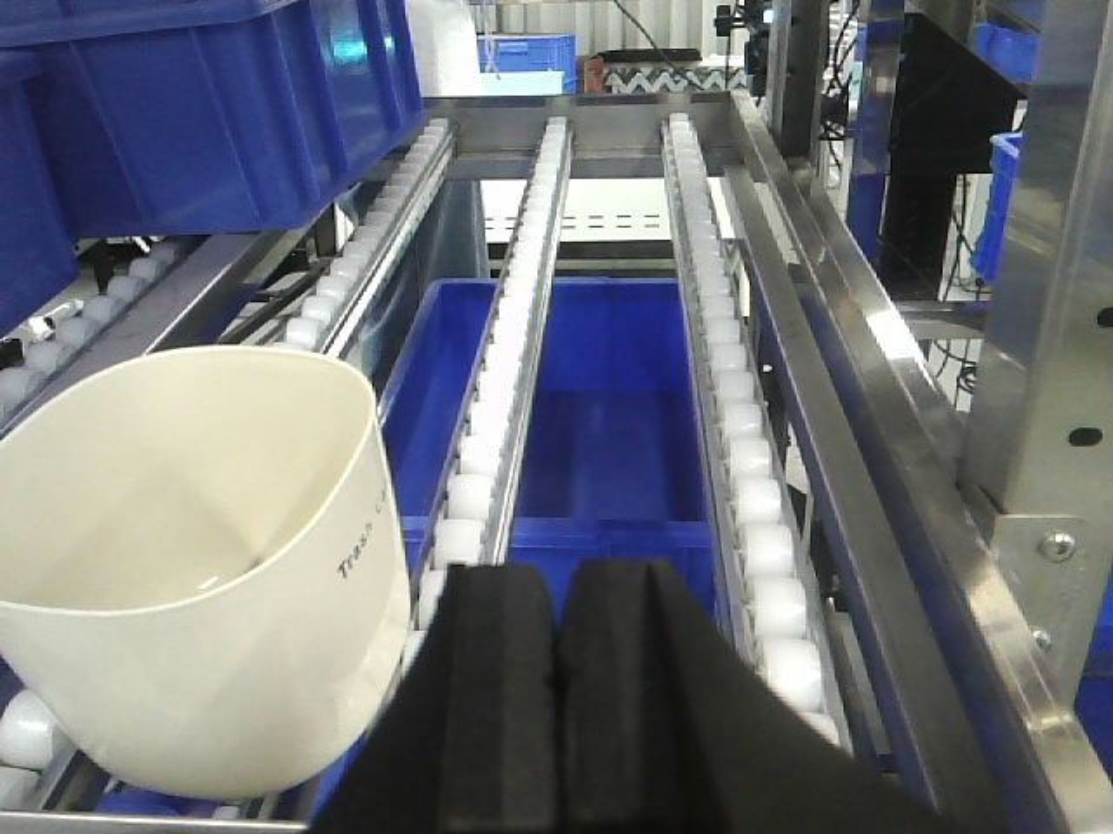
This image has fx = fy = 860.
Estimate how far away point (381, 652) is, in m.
0.32
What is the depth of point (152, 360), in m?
0.35
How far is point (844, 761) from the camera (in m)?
0.07
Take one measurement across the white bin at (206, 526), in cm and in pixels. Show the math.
True size ~ 16.8 cm
Edge pixels: (206, 348), (206, 796)
Apparent size = 796 - 348 = 448 px
